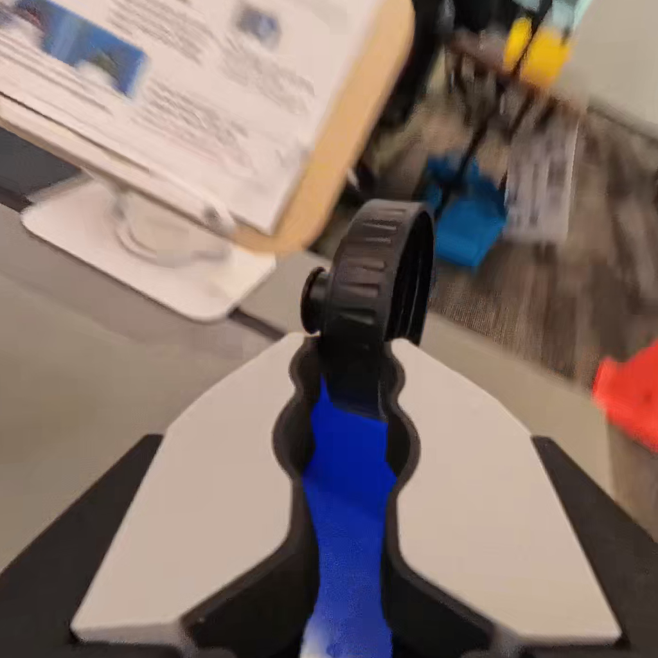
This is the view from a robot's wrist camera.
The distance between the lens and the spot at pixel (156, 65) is 43 cm.
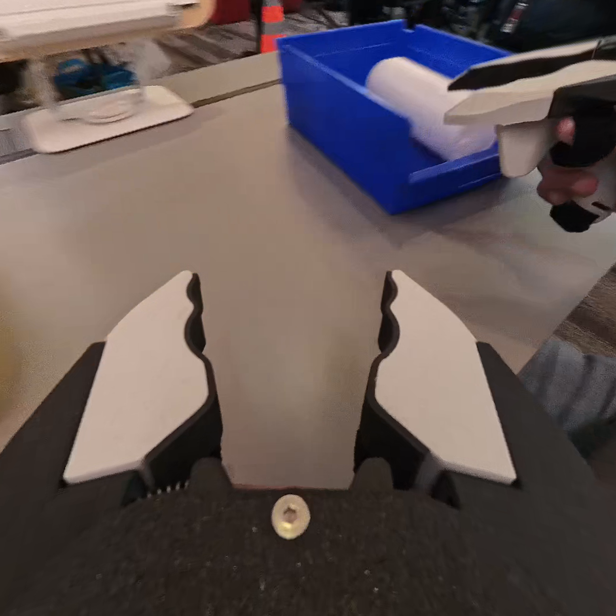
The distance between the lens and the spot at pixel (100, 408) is 7 cm.
